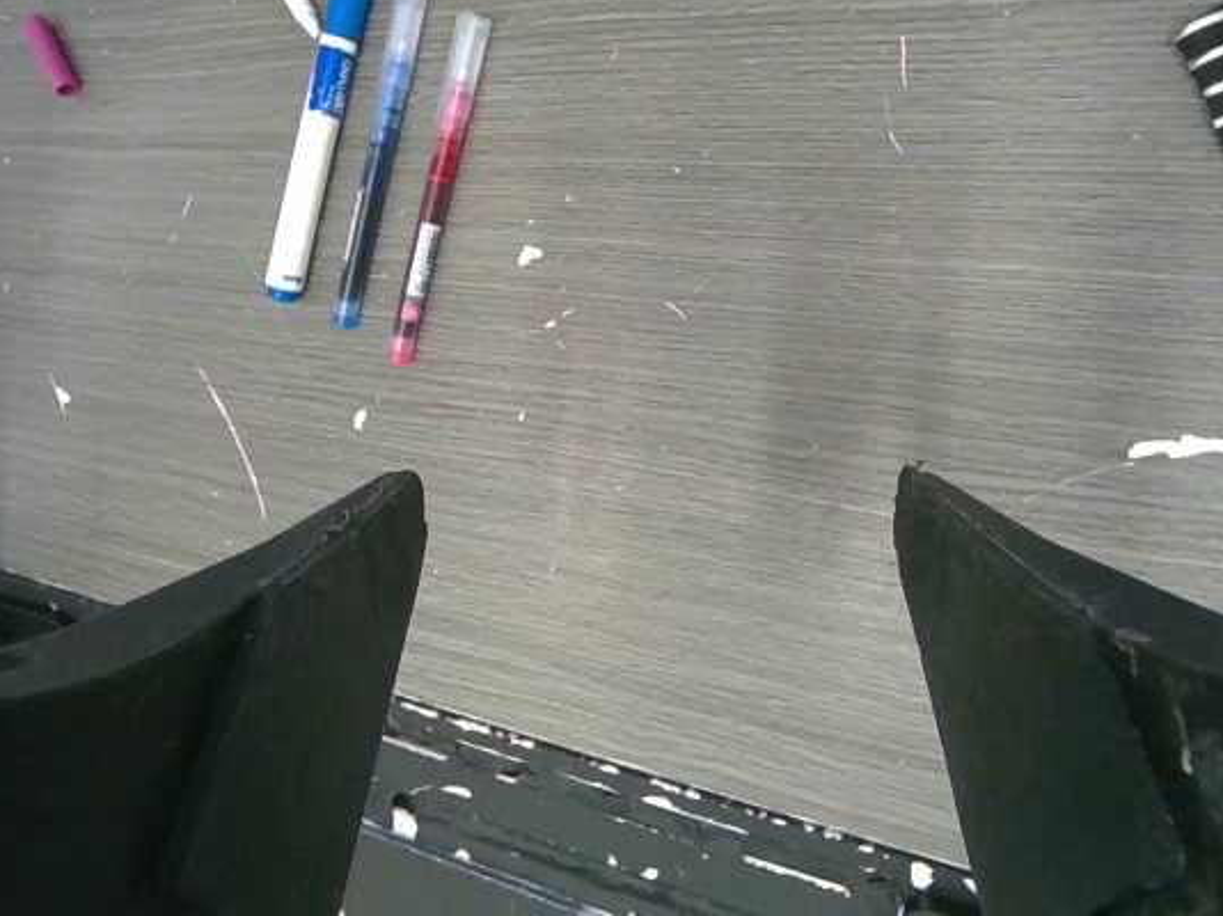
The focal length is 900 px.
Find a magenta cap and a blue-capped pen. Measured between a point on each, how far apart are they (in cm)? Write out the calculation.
Magenta cap: pixel (42, 33), depth: about 43.5 cm
Blue-capped pen: pixel (404, 35), depth: about 36.0 cm
Offset in the image plane: about 20.2 cm
Depth offset = 43.5 - 36.0 = 7.5 cm
Total distance = sqrt(offset in the image plane^2 + depth offset^2) = sqrt(20.2^2 + 7.5^2) = 21.5 cm
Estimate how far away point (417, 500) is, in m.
0.149
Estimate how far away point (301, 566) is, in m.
0.101
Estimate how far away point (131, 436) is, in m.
0.436
